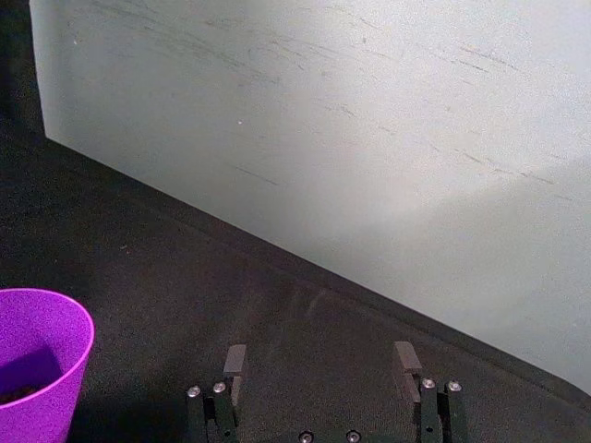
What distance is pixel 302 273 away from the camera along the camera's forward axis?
1.311ft

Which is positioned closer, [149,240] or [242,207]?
[149,240]

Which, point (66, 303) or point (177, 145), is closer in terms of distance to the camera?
point (66, 303)

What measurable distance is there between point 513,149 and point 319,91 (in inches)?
13.34

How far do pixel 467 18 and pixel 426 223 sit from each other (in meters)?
0.34

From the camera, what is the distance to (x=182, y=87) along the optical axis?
73.0 cm

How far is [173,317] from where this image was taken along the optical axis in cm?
29.6

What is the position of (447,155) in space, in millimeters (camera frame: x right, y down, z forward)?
(261, -114, 619)

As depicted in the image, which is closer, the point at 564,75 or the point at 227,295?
the point at 227,295

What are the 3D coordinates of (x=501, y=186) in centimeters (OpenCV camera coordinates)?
(34.9, -5.9, 61.0)

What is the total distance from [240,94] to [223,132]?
3.38 inches

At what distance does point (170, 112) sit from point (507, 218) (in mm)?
680

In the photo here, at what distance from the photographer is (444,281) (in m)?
0.70

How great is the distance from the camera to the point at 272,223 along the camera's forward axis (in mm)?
779

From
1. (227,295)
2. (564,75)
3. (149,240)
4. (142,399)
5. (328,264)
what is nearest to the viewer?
(142,399)

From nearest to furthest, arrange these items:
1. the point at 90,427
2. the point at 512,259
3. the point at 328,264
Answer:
the point at 90,427
the point at 512,259
the point at 328,264

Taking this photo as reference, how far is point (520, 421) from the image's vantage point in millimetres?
310

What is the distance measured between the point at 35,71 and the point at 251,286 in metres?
0.71

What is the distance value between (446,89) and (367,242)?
0.31m

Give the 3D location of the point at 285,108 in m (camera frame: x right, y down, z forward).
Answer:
(-0.017, -0.212, 0.679)

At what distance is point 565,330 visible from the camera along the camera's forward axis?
66.4 centimetres

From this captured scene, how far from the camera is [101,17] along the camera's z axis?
2.401ft

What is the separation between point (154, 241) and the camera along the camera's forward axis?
36.8 cm
